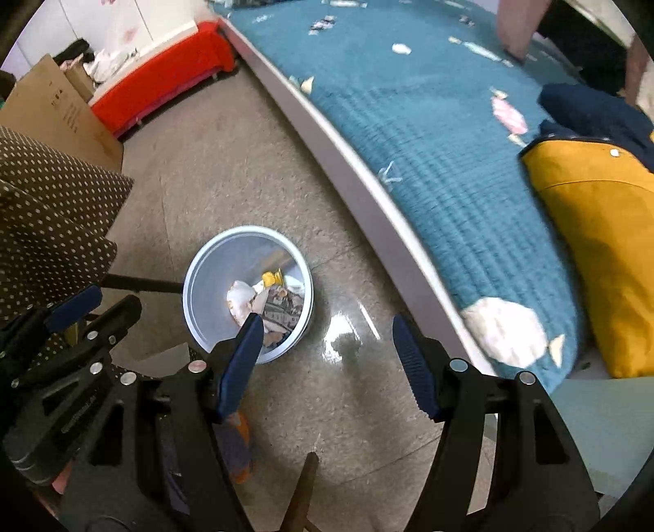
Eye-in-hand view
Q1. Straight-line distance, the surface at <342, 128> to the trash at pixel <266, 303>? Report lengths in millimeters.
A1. 417 mm.

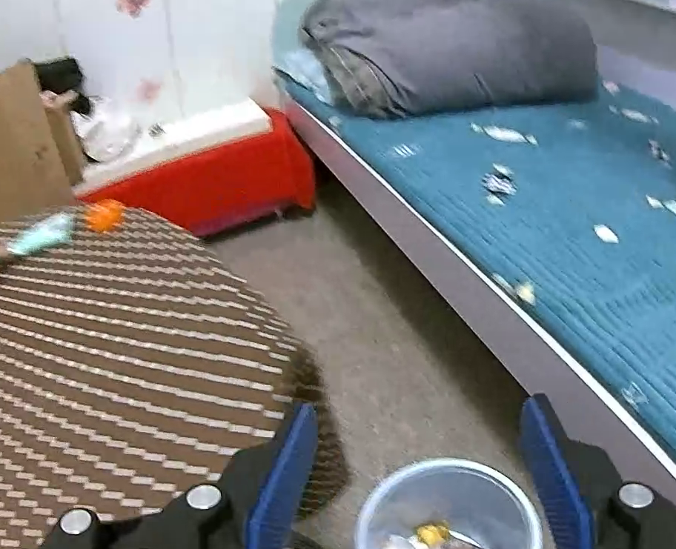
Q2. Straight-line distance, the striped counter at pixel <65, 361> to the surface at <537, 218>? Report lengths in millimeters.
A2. 753 mm.

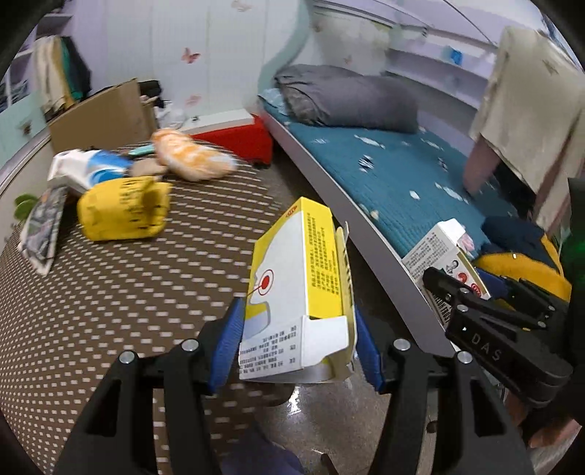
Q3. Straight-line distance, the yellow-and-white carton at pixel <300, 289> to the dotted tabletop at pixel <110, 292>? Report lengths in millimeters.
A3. 160 mm.

